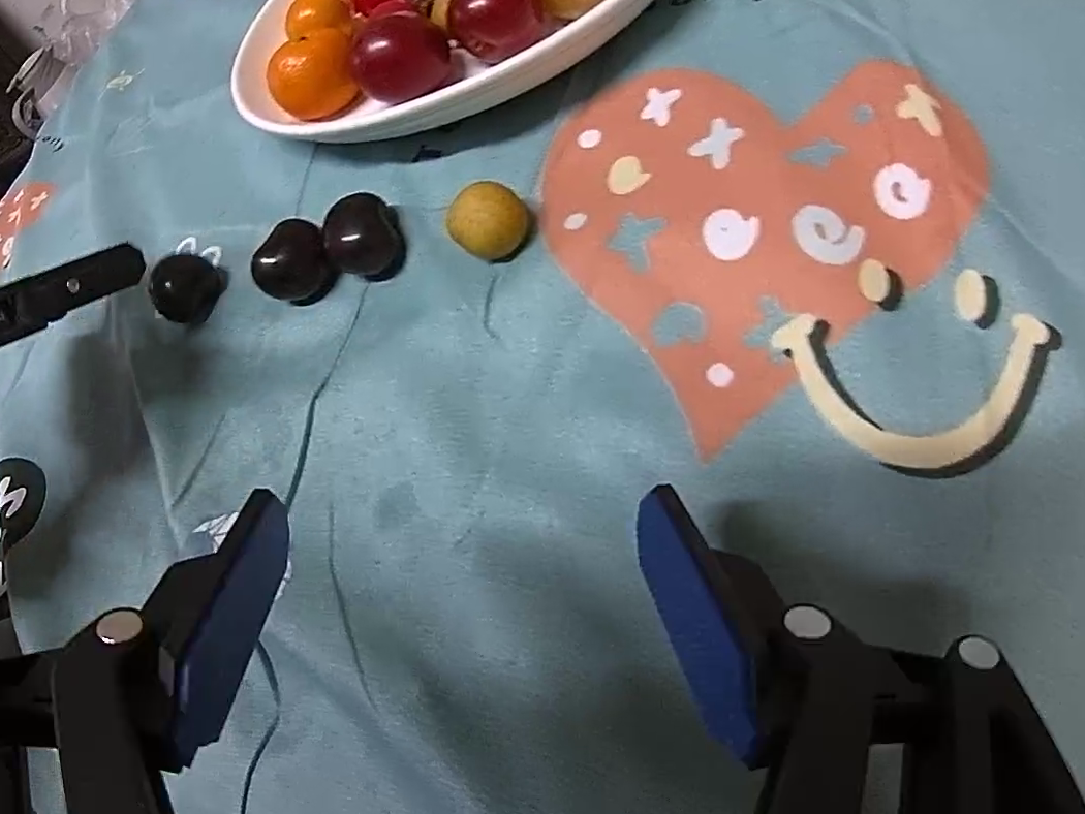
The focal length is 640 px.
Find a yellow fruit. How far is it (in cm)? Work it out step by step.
Position in the image: (489, 220)
Opposite edges: (458, 194), (522, 248)
Span in pixels = √((522 - 458)² + (248 - 194)²) = 84 px
Physical span ≈ 2.7 cm
Depth = focal length × physical span / span in pixels = 640 × 2.7 / 84 = 20.6 cm
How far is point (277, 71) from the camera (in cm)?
26.4
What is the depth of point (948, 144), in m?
0.142
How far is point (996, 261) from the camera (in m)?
0.125
